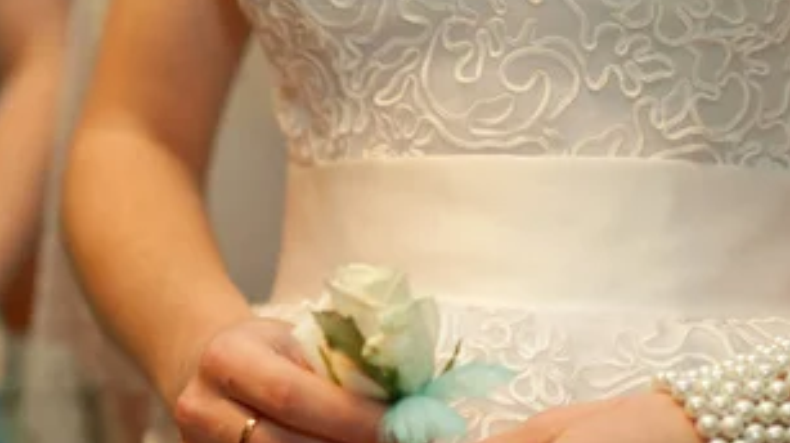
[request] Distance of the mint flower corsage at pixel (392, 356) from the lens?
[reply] I'd estimate 64.3 cm.
